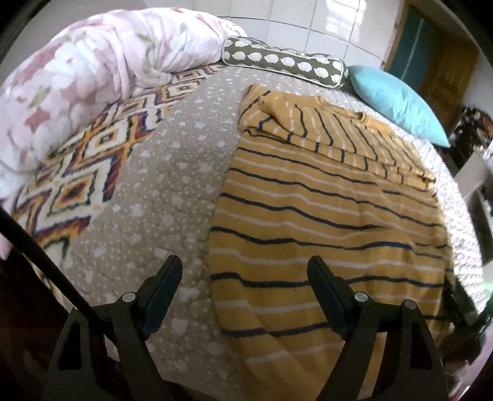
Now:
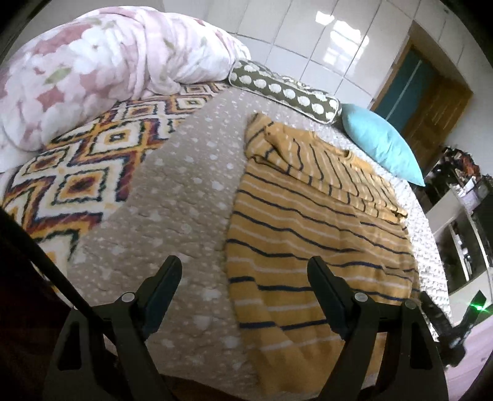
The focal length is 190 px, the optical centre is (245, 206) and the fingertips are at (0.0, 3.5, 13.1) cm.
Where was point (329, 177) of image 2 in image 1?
[340, 141]
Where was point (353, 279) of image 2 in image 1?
[376, 265]
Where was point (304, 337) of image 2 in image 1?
[304, 343]
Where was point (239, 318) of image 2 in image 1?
[221, 324]
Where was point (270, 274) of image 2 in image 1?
[263, 267]
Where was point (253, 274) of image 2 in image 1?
[238, 269]
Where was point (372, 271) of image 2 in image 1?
[399, 252]
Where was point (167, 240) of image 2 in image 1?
[146, 235]
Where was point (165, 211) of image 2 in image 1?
[147, 204]
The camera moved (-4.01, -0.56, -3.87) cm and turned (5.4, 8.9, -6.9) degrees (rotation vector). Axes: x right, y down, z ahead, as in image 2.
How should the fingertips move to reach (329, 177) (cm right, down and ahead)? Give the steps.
In image 1: (340, 141)
Lens distortion: too large to triangulate
Depth ≈ 32.8 cm
Right of the camera ≈ 15.8 cm
Down from the camera ≈ -5.5 cm
Offset = (right, down, depth) − fingertips = (15.8, -5.5, 32.8) − (0.0, 3.5, 13.1) = (15.8, -9.0, 19.7) cm
Between the fingers? no
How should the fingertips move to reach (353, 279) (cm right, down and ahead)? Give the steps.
In image 1: (376, 265)
Lens distortion: large, but it has little effect on this depth
With the camera's turn undone = (376, 265) rotated by (-5.4, -8.9, 6.9) degrees = (332, 292)
Shift in x = 332 − 353 = -21 px
Pixels from centre = 332 − 245 = 87 px
Depth = (focal length × move right − pixels from centre × move ahead) ÷ shift = (190 × (-4.01) − 87 × (-3.87)) ÷ (-21) = (-761.9 − (-336.69)) ÷ (-21) = -425.21 ÷ (-21) = 20.2 cm
Right of the camera ≈ 13.9 cm
Down from the camera ≈ 9.4 cm
Offset = (right, down, depth) − fingertips = (13.9, 9.4, 20.2) − (0.0, 3.5, 13.1) = (13.9, 5.9, 7.1) cm
Between the fingers? no
